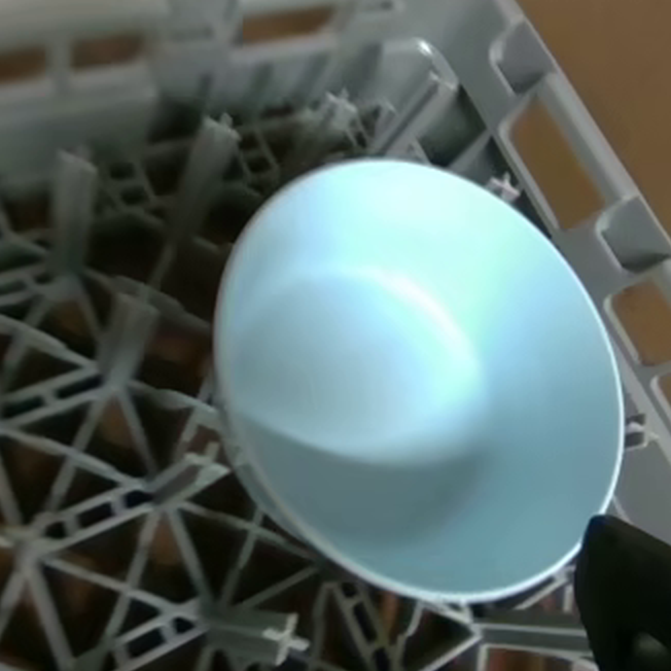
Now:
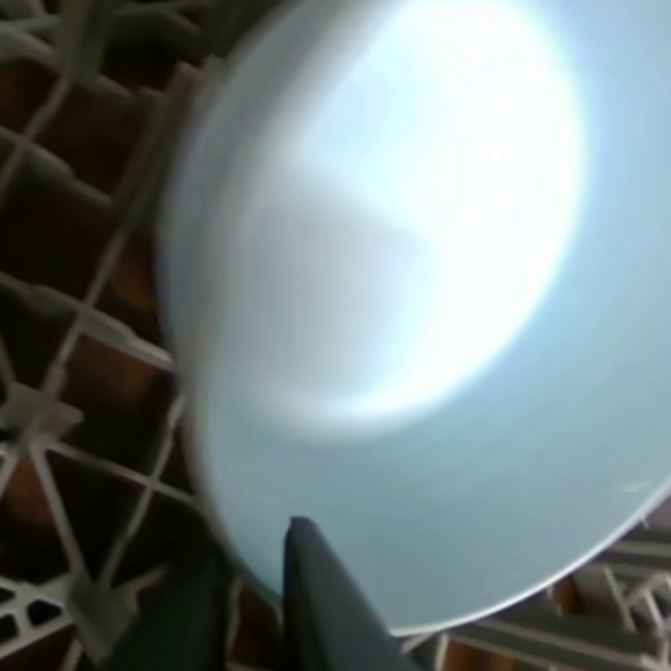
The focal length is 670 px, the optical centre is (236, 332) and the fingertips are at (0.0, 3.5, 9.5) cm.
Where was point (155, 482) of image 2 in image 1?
[256, 527]
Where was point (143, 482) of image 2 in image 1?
[247, 528]
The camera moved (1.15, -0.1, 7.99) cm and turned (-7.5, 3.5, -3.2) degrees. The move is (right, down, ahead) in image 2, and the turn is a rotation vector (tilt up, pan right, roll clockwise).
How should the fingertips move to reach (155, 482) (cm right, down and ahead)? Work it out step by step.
Match in image 1: (256, 527)
Lens distortion: small
Corrected for the turn = (256, 527) rotated by (7.5, -3.5, 3.2) degrees = (207, 435)
Parallax in x = 207 - 155 = 52 px
Pixels from centre = 207 - 236 = -29 px
Depth = (focal length * move right - pixels from centre * move ahead) / parallax = (670 * 1.15 - (-29) * 7.99) / 52 = (770.5 - (-231.71)) / 52 = 1002.21 / 52 = 19.3 cm
Right of the camera = (x - centre x) * depth / focal length = (155 - 236) * 19.3 / 670 = -2.3 cm
Down from the camera = (y - centre y) * depth / focal length = (482 - 332) * 19.3 / 670 = 4.3 cm
Offset = (right, down, depth) - fingertips = (-2.3, 4.3, 19.3) - (0.0, 3.5, 9.5) = (-2.3, 0.8, 9.8) cm
Between the fingers? no
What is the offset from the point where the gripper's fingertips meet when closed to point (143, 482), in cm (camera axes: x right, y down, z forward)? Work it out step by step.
Match in image 1: (247, 528)
Lens distortion: small
Corrected for the turn = (247, 528) rotated by (7.5, -3.5, 3.2) degrees = (198, 435)
Parallax in x = 198 - 143 = 55 px
Pixels from centre = 198 - 236 = -38 px
Depth = (focal length * move right - pixels from centre * move ahead) / parallax = (670 * 1.15 - (-38) * 7.99) / 55 = (770.5 - (-303.62)) / 55 = 1074.12 / 55 = 19.5 cm
Right of the camera = (x - centre x) * depth / focal length = (143 - 236) * 19.5 / 670 = -2.7 cm
Down from the camera = (y - centre y) * depth / focal length = (482 - 332) * 19.5 / 670 = 4.4 cm
Offset = (right, down, depth) - fingertips = (-2.7, 4.4, 19.5) - (0.0, 3.5, 9.5) = (-2.7, 0.9, 10.0) cm
Between the fingers? no
